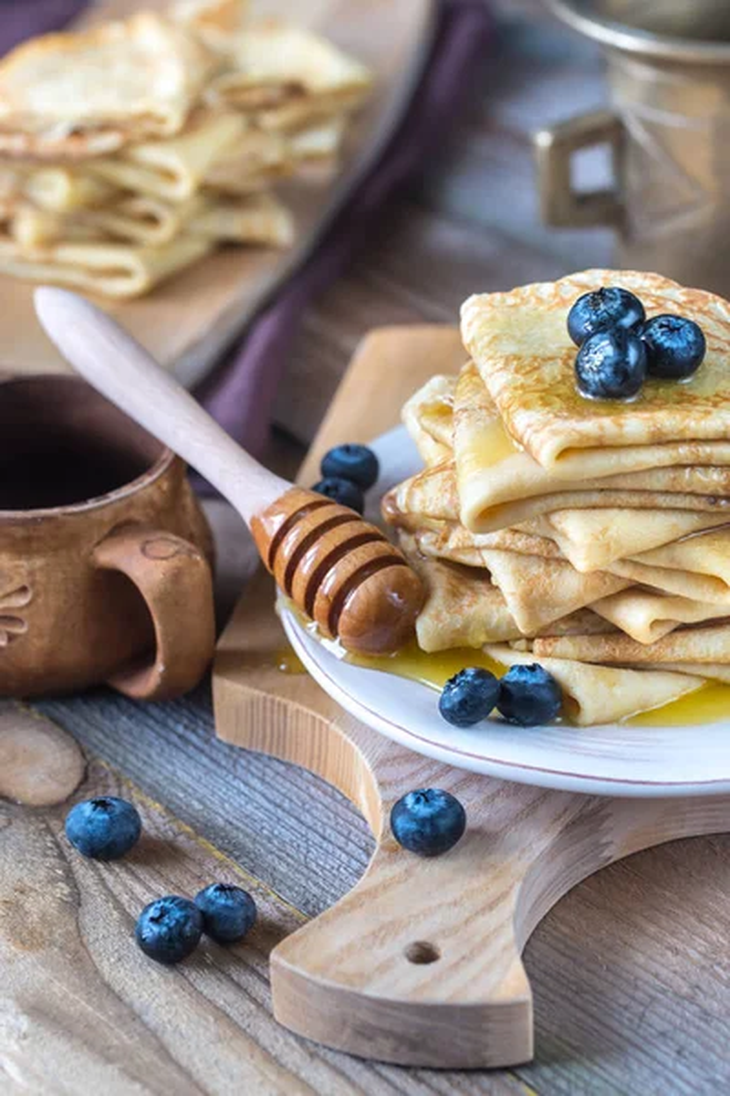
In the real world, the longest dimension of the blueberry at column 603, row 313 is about 1.5 centimeters.
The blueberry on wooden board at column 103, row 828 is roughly 1.6 centimeters across.
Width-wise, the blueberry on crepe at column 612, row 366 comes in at 1.6 centimeters.
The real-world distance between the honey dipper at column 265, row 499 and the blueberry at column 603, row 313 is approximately 8.9 centimeters.
